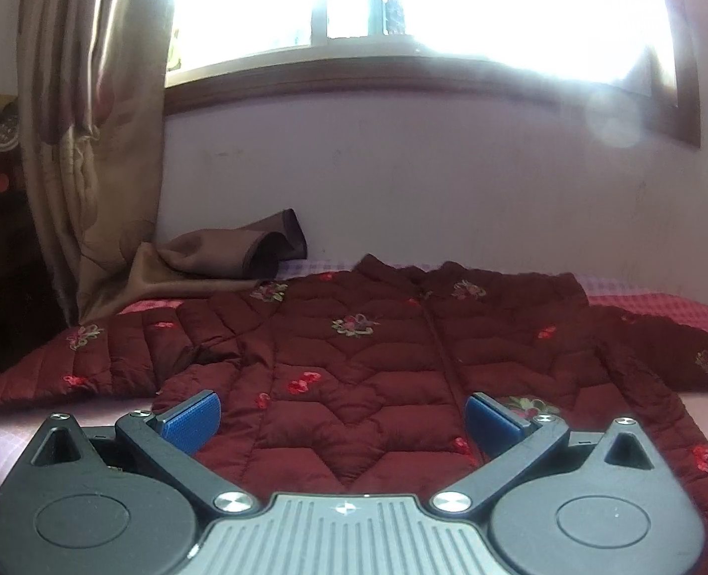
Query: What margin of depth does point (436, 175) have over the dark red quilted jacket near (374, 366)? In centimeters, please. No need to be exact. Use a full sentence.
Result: Seen from the camera, point (436, 175) lies further off than the dark red quilted jacket near (374, 366) by about 34 centimeters.
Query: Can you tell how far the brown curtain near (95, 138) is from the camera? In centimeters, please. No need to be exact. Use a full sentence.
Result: Seen from the camera, the brown curtain near (95, 138) lies at a depth of 58 centimeters.
